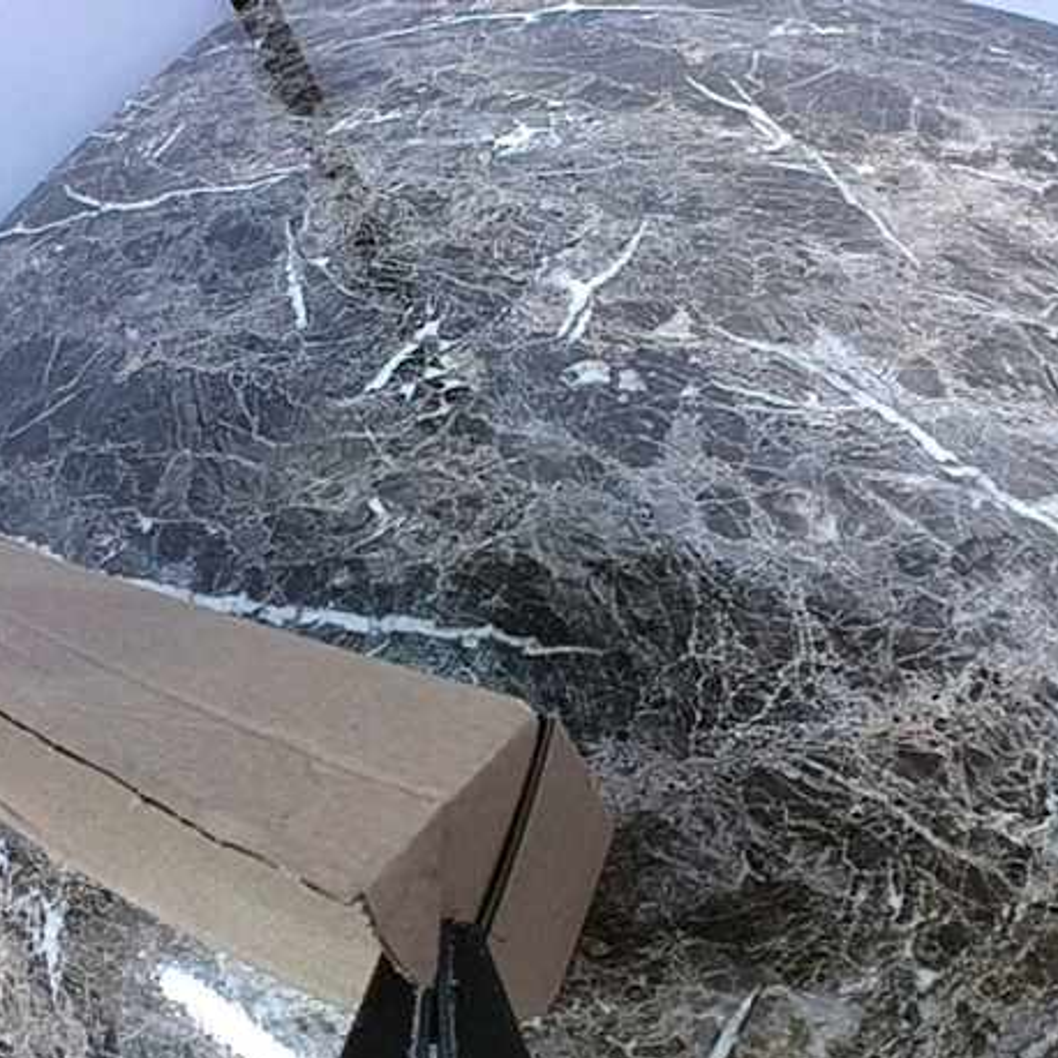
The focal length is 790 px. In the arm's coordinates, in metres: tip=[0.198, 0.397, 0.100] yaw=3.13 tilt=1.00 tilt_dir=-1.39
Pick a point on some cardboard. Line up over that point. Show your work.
Cardboard: pixel (282, 791)
Spot straight below the gripper: (550, 963)
Gap right in the picture ≈ -0.011 m
Gap up in the picture ≈ 0.018 m
Picture right, in the arm's axes = (cos(yaw), sin(yaw)) = (cos(3.13), sin(3.13)) = (-1.000, 0.012)
Picture up, in the arm's axes = (-sin(yaw), cos(yaw)) = (-0.012, -1.000)
Move = gap right × picture right + gap up × picture up = -0.011 × (-1.000, 0.012) + 0.018 × (-0.012, -1.000) = (0.011, -0.018) m
Target = tip + move = (0.198, 0.397) + (0.011, -0.018) = (0.209, 0.379) m
Length of the move = √(0.011² + (-0.018)²) = 0.021 m
Lined up before the move (within 0.02 m)? 0.021 ≥ 0.02, so no
